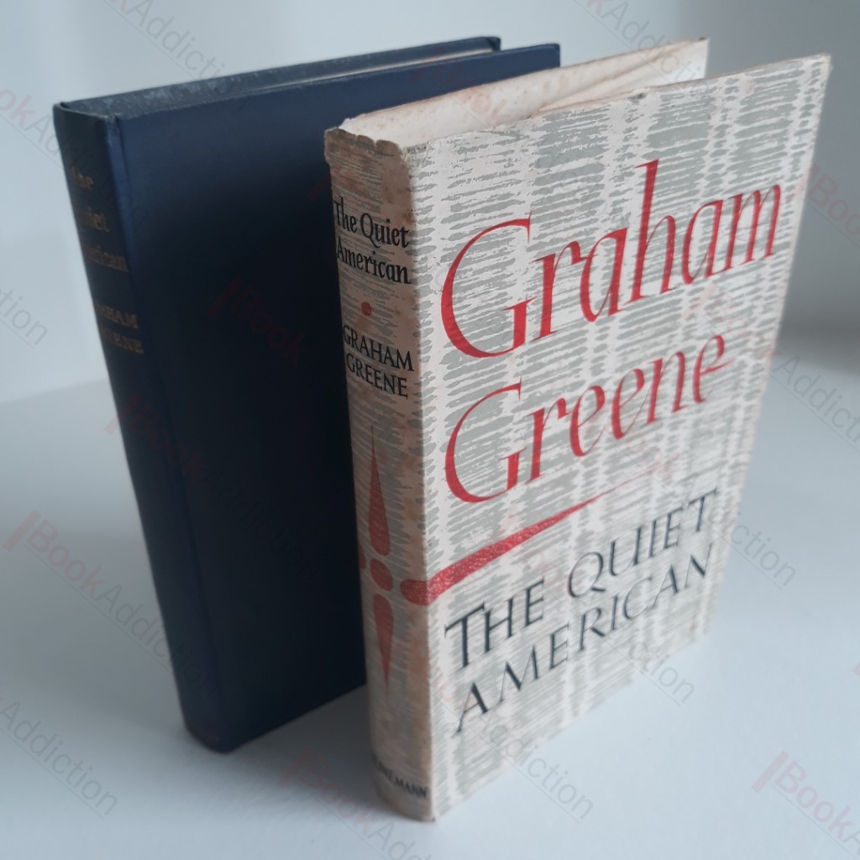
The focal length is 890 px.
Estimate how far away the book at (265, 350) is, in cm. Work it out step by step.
Edge pixels: (305, 62), (305, 713)
Actual size ≈ 19.5 cm
Apparent size = 713 - 62 = 651 px
Depth = focal length · actual size / apparent size = 890 · 19.5 / 651 = 26.7 cm
